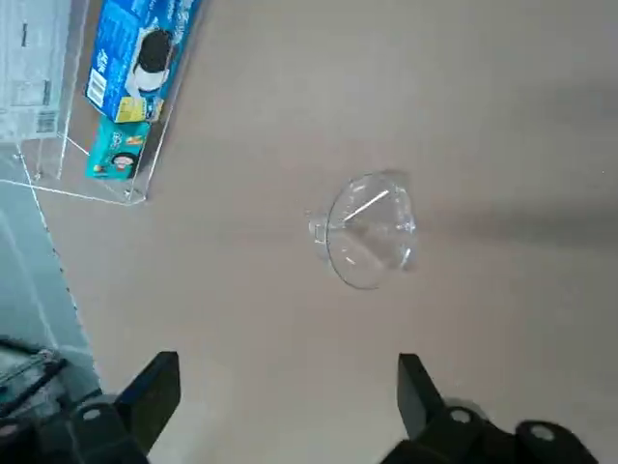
- fingertip centering move for the funnel: right 6.8 cm, up 2.5 cm
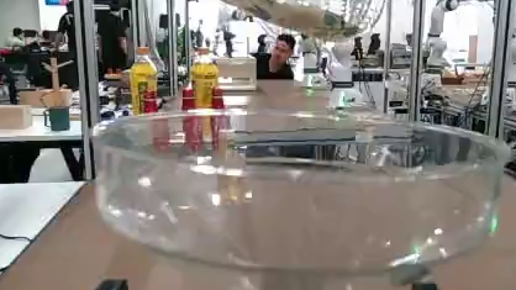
- fingertip centering move for the funnel at <296, 188>: right 0.9 cm, up 4.5 cm
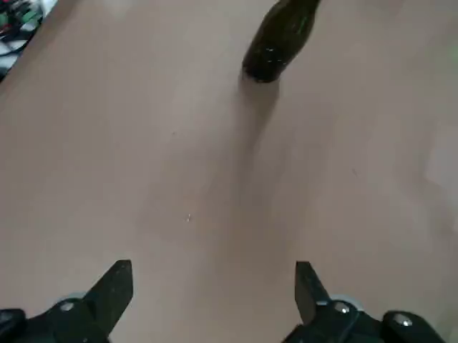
- fingertip centering move for the dark bottle: right 8.1 cm, up 23.3 cm
